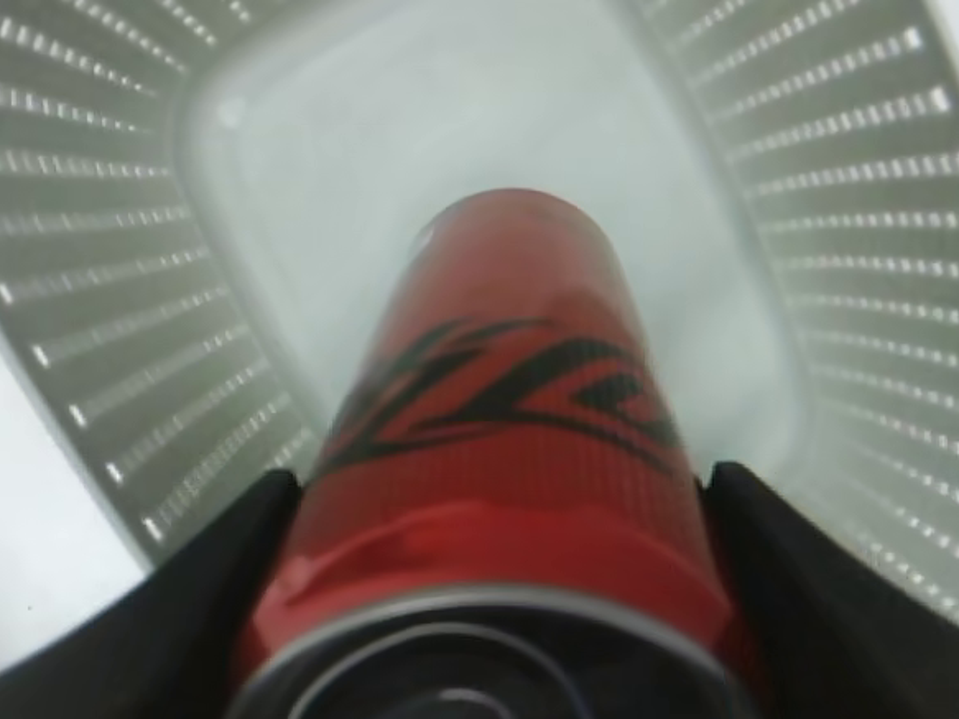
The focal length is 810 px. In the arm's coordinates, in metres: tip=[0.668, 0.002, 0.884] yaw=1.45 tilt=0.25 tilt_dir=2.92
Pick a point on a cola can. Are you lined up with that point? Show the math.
Cola can: pixel (502, 412)
Spot straight below the gripper: (507, 534)
Gap right in the image ≈ -0.002 m
Gap up in the image ≈ 0.027 m
Image right, in the arm's axes = (cos(yaw), sin(yaw)) = (cos(1.45), sin(1.45)) = (0.121, 0.993)
Image up, in the arm's axes = (-sin(yaw), cos(yaw)) = (-0.993, 0.121)
Move = gap right * image right + gap up * image up = -0.002 * (0.121, 0.993) + 0.027 * (-0.993, 0.121) = (-0.027, 0.001) m
New position = tip + move = (0.668, 0.002) + (-0.027, 0.001) = (0.641, 0.003) m
Length of the move = sqrt((-0.027)^2 + 0.001^2) = 0.027 m
Lined up (within 0.02 m)? 0.027 >= 0.02, so no
